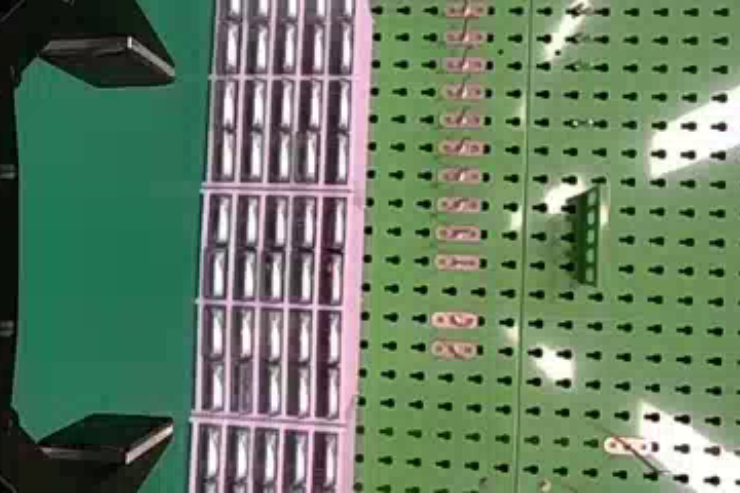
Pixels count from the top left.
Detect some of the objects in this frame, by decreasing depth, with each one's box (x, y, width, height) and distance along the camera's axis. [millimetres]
1. green pegboard holder: [567, 187, 35, 101], 732 mm
2. pink storage rack: [189, 0, 183, 493], 626 mm

